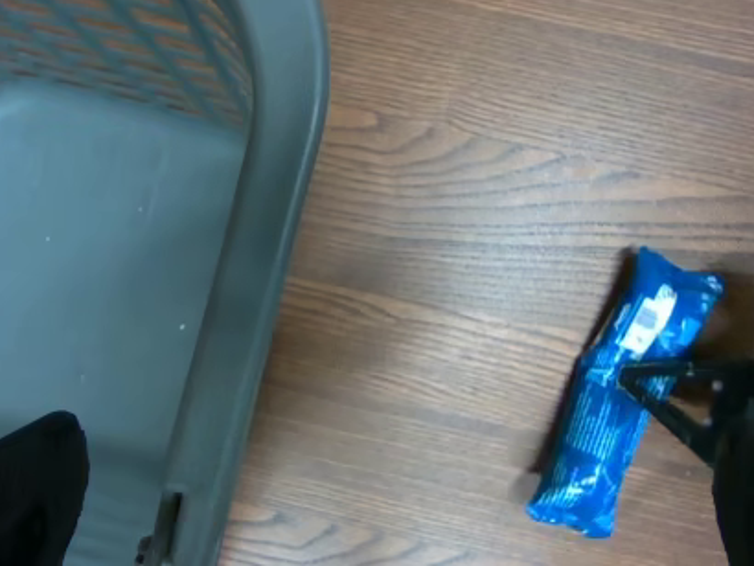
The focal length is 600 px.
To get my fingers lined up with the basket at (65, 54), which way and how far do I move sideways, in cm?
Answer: left by 18.1 centimetres
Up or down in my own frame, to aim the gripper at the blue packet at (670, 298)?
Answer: down
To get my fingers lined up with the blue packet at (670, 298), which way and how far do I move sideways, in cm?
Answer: right by 18.0 centimetres
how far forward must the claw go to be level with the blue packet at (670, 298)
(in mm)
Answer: about 258 millimetres
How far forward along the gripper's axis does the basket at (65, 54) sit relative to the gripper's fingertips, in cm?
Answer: about 26.9 centimetres
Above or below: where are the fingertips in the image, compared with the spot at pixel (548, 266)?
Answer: below
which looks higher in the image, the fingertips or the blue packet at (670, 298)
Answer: the blue packet at (670, 298)
